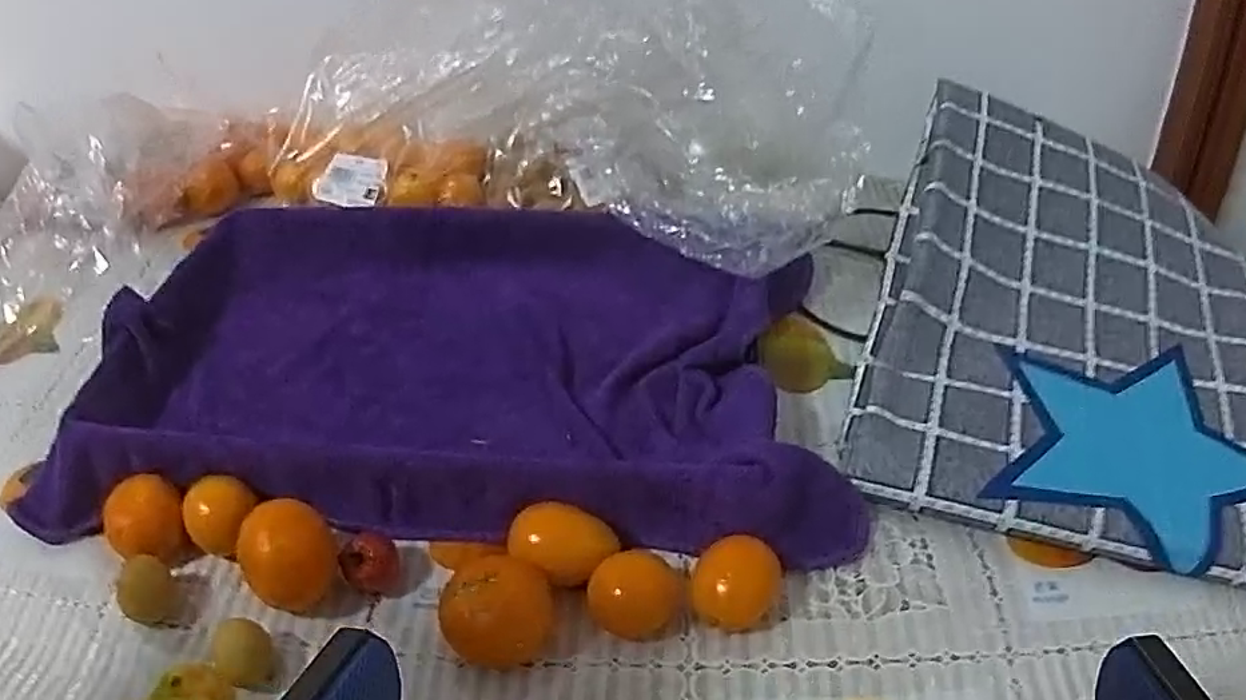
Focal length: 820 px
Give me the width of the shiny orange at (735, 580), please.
Roughly 3.2 cm.
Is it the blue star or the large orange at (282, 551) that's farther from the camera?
The blue star.
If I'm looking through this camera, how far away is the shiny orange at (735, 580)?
Roughly 29.0 cm.
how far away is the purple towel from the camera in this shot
Roughly 38.5 cm.
